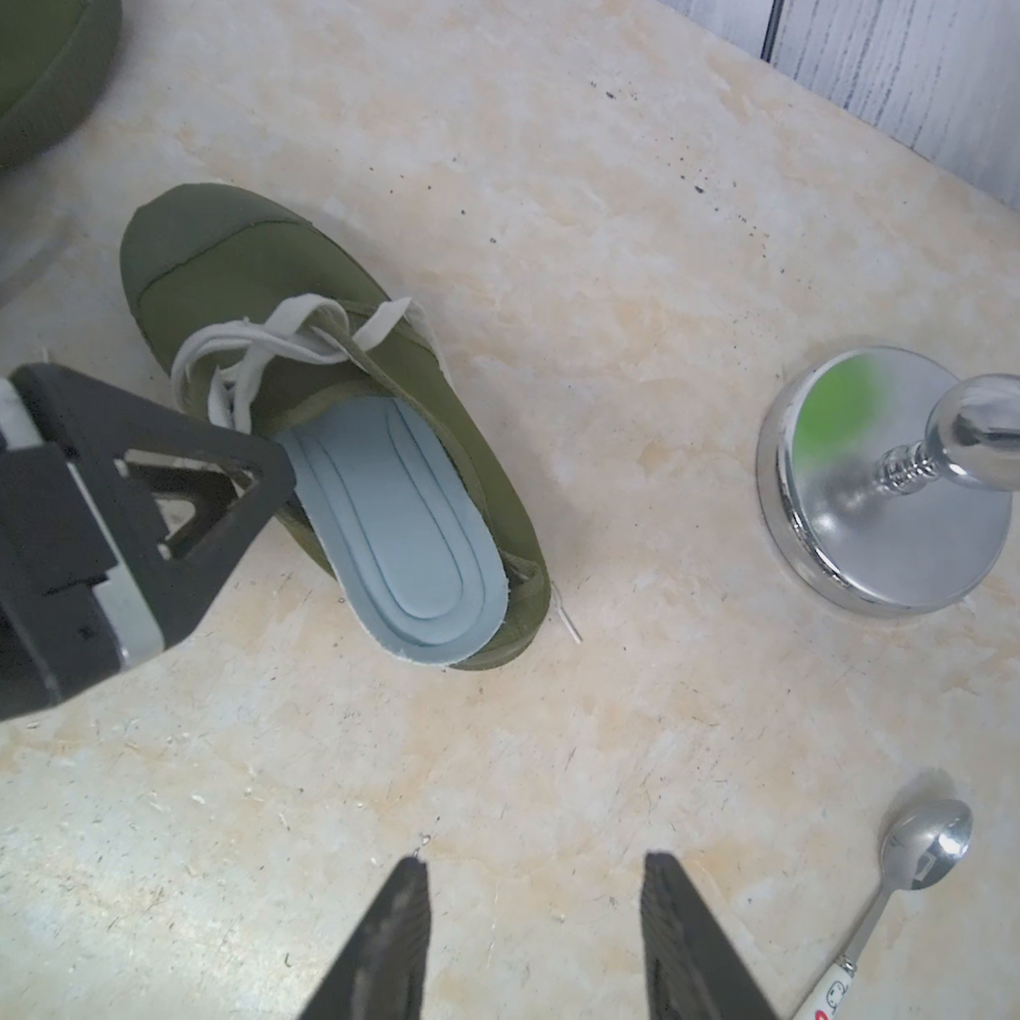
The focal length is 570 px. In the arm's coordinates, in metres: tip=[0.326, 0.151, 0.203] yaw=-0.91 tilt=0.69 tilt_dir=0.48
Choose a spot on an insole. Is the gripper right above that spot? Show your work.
Insole: pixel (410, 546)
Going straight down, the gripper lands at: (485, 732)
Error right in the picture ≈ -0.035 m
Error up in the picture ≈ 0.070 m
Picture right, in the arm's axes = (cos(yaw), sin(yaw)) = (cos(-0.91), sin(-0.91)) = (0.614, -0.790)
Picture up, in the arm's axes = (-sin(yaw), cos(yaw)) = (0.790, 0.614)
Move = error right × picture right + error up × picture up = -0.035 × (0.614, -0.790) + 0.070 × (0.790, 0.614) = (0.034, 0.071) m
Goal = tip + move = (0.326, 0.151) + (0.034, 0.071) = (0.360, 0.222) m
Distance to move = √(0.034² + 0.071²) = 0.079 m
Lined up (within 0.02 m)? 0.079 ≥ 0.02, so no
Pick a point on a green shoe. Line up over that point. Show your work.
Green shoe: pixel (218, 252)
Going straight down, the gripper lands at: (485, 732)
Error right in the picture ≈ -0.123 m
Error up in the picture ≈ 0.188 m
Picture right, in the arm's axes = (cos(yaw), sin(yaw)) = (cos(-0.91), sin(-0.91)) = (0.614, -0.790)
Picture up, in the arm's axes = (-sin(yaw), cos(yaw)) = (0.790, 0.614)
Move = error right × picture right + error up × picture up = -0.123 × (0.614, -0.790) + 0.188 × (0.790, 0.614) = (0.073, 0.213) m
Goal = tip + move = (0.326, 0.151) + (0.073, 0.213) = (0.399, 0.364) m
Distance to move = √(0.073² + 0.213²) = 0.225 m
Lined up before the move (within 0.02 m)? 0.225 ≥ 0.02, so no
